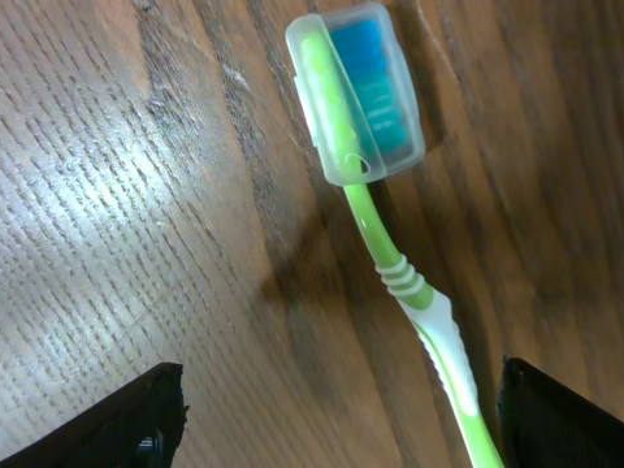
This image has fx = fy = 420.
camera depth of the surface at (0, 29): 10.5 cm
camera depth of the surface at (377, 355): 12.5 cm
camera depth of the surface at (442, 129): 10.5 cm
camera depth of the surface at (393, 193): 11.0 cm
